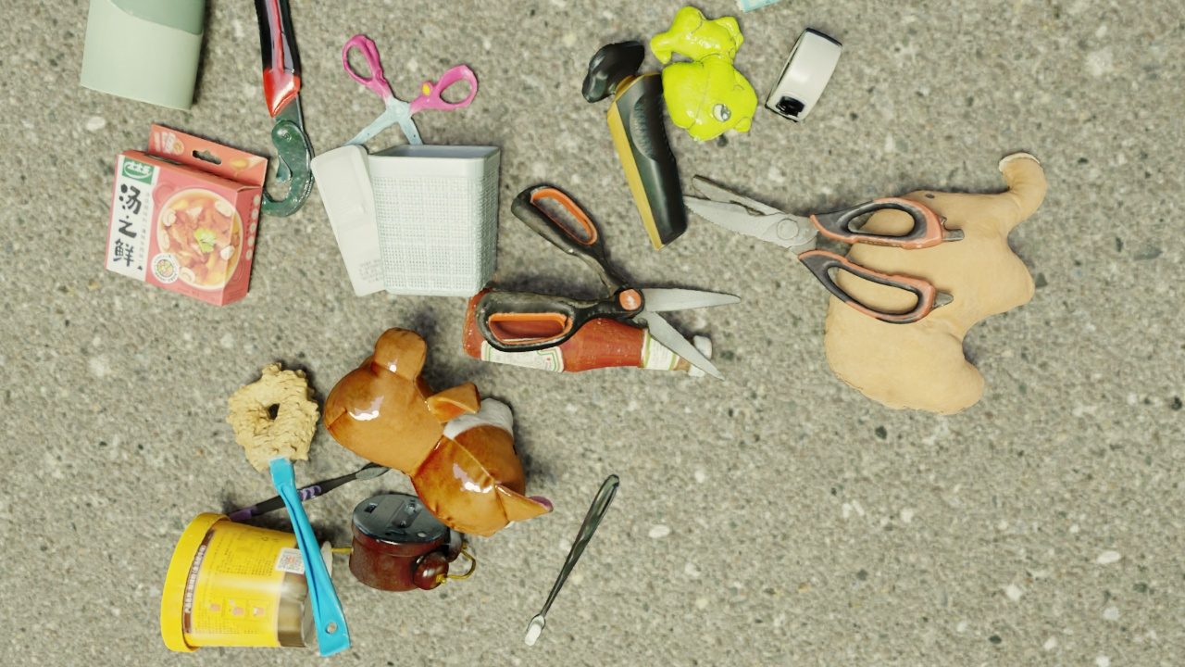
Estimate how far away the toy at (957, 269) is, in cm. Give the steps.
Edge pixels: (1020, 151), (888, 407)
Real size across the view ≈ 22.7 cm
Apparent size = √((1020 - 888)² + (407 - 151)²) = 288 px
Focal length ≈ 850 px
Distance = focal length × real size / apparent size = 850 × 22.7 / 288 = 67.0 cm
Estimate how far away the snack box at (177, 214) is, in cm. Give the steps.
Edge pixels: (197, 136), (173, 291)
Real size across the view ≈ 13.4 cm
Apparent size = √((197 - 173)² + (291 - 136)²) = 157 px
Distance = focal length × real size / apparent size = 850 × 13.4 / 157 = 72.5 cm
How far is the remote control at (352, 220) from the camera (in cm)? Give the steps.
Edge pixels: (336, 148), (380, 291)
Real size across the view ≈ 12.9 cm
Apparent size = √((380 - 336)² + (291 - 148)²) = 150 px
Distance = focal length × real size / apparent size = 850 × 12.9 / 150 = 73.1 cm
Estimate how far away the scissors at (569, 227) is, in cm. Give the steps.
Edge pixels: (472, 299), (739, 299)
Real size across the view ≈ 21.6 cm
Apparent size = 739 - 472 = 267 px
Distance = focal length × real size / apparent size = 850 × 21.6 / 267 = 68.8 cm
